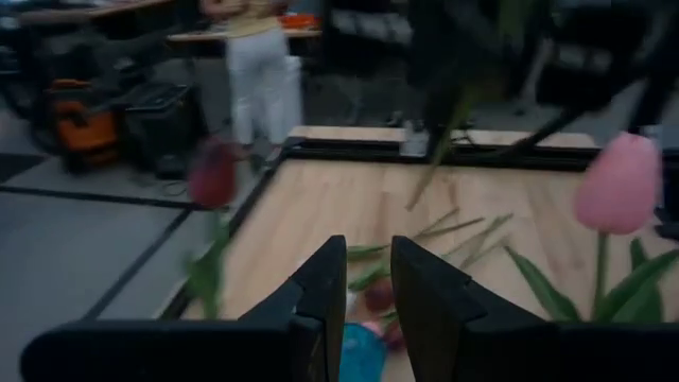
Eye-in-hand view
depth to the spot at pixel 389,202:
67 centimetres.
sensor-to-spot at pixel 194,103 distance:
243 centimetres.
closer: the spot at pixel 444,345 or the spot at pixel 180,52:
The spot at pixel 444,345.
